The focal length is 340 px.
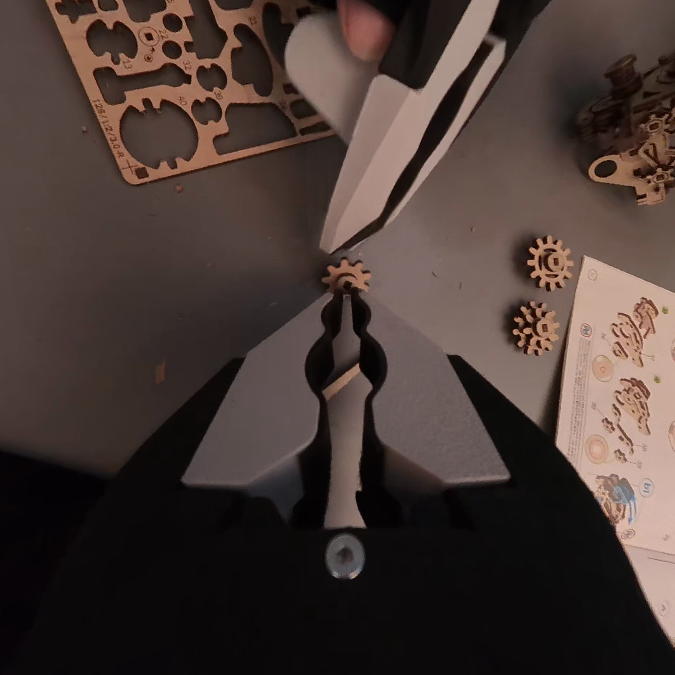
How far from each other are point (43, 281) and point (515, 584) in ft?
0.594

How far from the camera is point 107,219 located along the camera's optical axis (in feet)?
0.477

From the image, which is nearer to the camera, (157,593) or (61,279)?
(157,593)

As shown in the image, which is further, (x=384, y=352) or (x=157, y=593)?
(x=384, y=352)

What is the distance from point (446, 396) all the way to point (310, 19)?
0.428 feet

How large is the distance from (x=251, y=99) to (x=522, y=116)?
150mm

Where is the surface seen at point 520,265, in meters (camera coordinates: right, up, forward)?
(0.103, 0.040, 0.181)

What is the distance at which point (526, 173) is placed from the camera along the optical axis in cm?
18.3

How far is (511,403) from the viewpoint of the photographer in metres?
0.080

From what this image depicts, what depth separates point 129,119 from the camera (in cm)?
14.6

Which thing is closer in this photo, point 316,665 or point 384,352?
point 316,665

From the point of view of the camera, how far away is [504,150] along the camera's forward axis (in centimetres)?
18.1

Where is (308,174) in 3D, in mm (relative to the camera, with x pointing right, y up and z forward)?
(-13, 80, 161)

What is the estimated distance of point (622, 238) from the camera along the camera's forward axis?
0.194 m

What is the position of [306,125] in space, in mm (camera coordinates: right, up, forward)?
(-14, 102, 157)

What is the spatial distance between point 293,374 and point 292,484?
0.093ft

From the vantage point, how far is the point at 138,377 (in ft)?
0.483

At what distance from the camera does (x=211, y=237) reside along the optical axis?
15.3cm

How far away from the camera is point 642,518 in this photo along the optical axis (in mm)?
184

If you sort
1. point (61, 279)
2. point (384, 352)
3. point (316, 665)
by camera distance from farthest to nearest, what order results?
point (61, 279)
point (384, 352)
point (316, 665)

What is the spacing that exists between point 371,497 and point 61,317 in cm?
15.5

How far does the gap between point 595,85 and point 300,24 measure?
0.641 feet

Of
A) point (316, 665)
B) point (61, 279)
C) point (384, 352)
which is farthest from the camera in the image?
point (61, 279)
